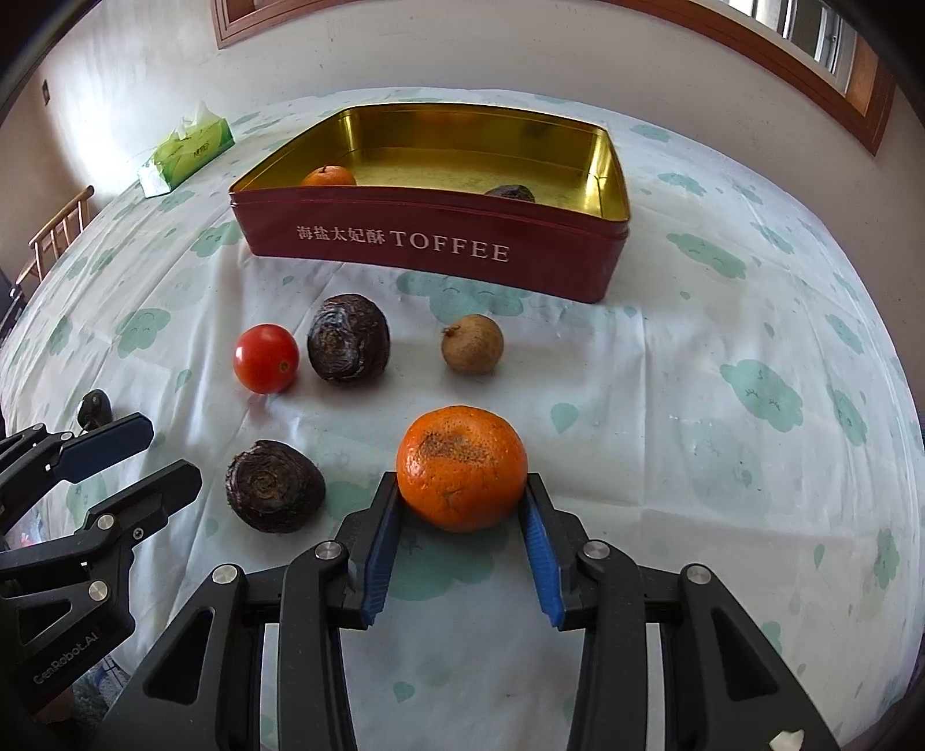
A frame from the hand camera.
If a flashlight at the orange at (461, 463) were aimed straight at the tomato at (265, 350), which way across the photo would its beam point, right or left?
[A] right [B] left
B
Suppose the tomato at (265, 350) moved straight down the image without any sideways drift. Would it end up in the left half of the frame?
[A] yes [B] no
A
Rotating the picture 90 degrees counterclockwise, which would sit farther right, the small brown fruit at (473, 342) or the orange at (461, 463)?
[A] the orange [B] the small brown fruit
A
